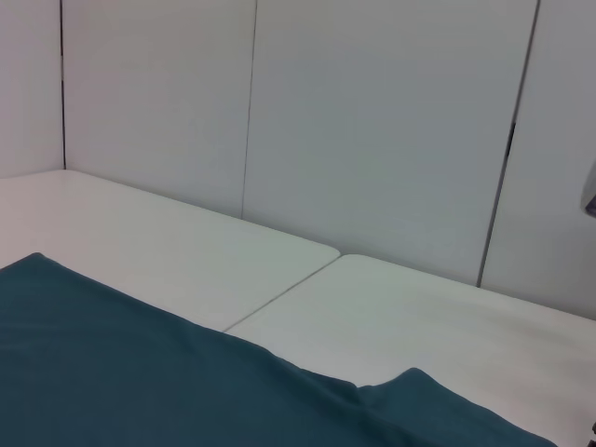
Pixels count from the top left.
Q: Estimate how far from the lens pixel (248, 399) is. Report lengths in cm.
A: Roughly 46.5 cm.
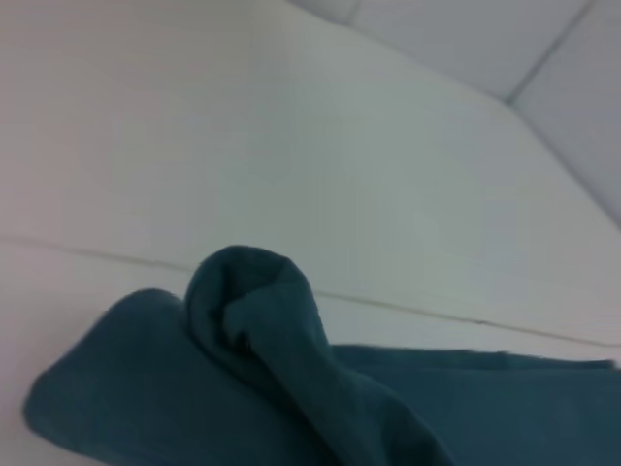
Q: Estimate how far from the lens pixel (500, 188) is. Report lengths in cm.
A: Roughly 75.0 cm.
